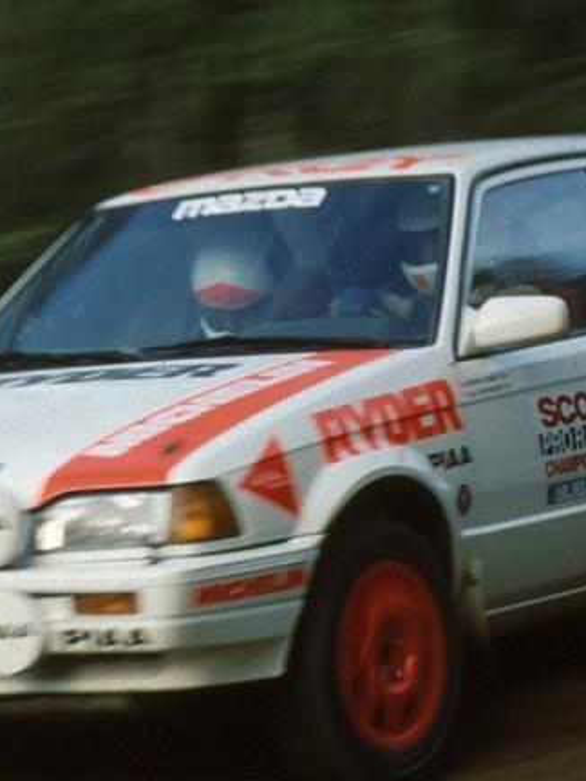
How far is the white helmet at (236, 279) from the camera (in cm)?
729.3
